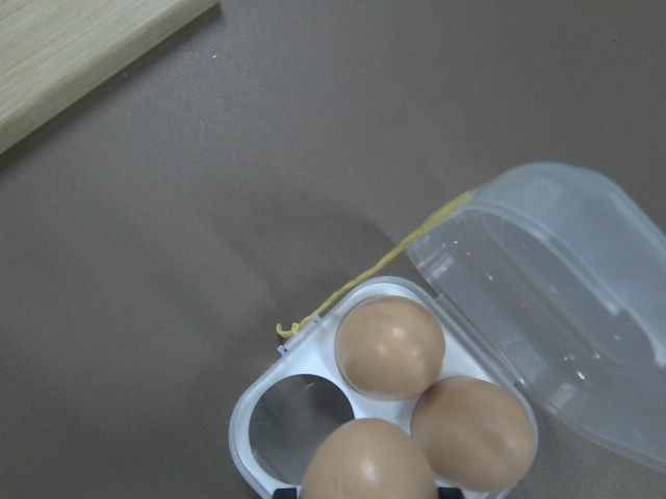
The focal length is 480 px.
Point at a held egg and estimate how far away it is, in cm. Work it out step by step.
Position in the image: (367, 462)
Edges: (312, 458), (426, 458)
Apparent size = 426 - 312 = 114 px
Real size: about 3.5 cm
Depth = focal length * real size / apparent size = 480 * 3.5 / 114 = 14.7 cm
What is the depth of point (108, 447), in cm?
20.9
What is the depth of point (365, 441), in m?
0.146
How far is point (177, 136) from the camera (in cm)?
23.6
